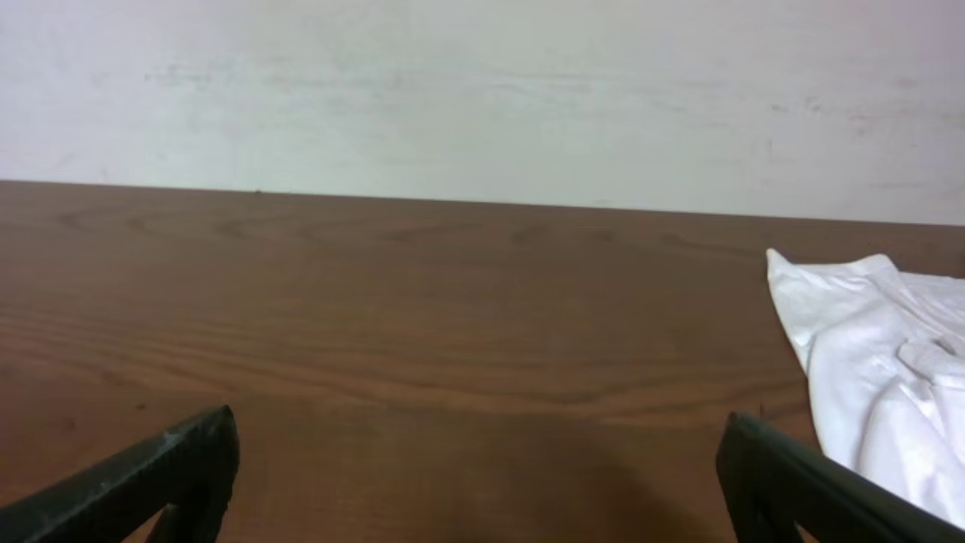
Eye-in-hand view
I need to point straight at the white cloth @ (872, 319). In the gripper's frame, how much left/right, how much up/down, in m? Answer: right: 0.320, down: 0.130
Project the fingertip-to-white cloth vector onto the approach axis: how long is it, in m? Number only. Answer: 0.274
